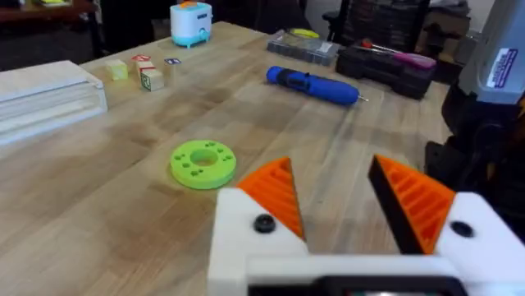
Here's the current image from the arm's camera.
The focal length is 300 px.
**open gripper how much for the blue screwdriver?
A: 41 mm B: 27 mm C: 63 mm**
A

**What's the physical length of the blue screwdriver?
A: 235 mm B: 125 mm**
A

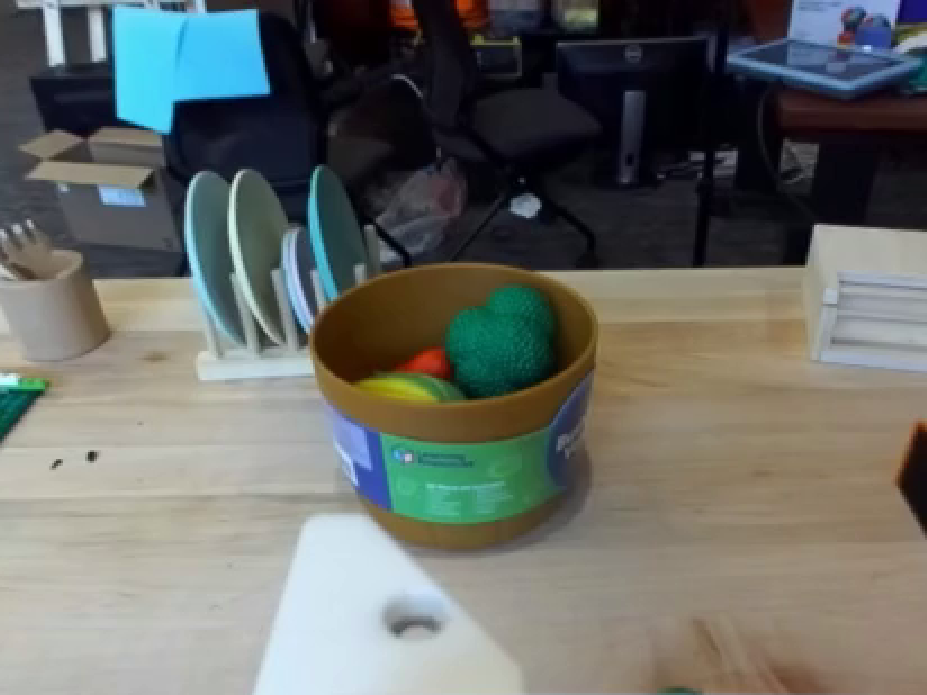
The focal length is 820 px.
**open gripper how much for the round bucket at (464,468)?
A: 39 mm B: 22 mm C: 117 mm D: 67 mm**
C

